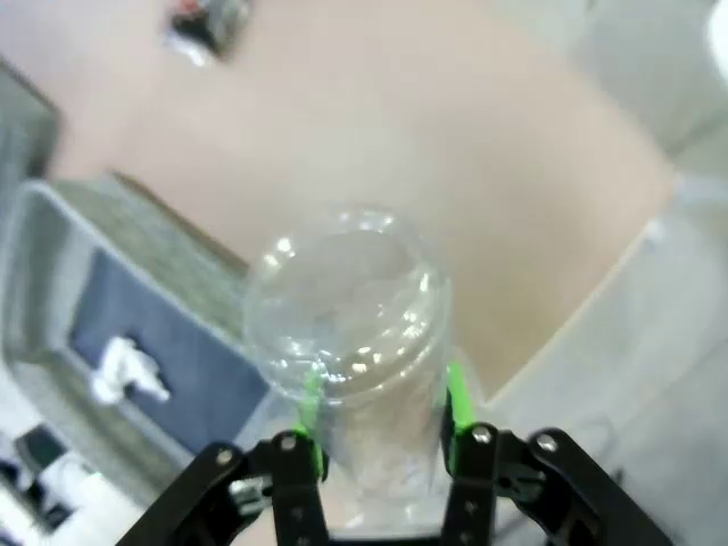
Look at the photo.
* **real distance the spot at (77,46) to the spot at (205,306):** 32 cm
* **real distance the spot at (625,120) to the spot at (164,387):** 44 cm
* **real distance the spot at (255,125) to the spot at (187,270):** 12 cm
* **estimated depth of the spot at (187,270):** 26 cm
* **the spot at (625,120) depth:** 24 cm
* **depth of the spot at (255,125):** 29 cm
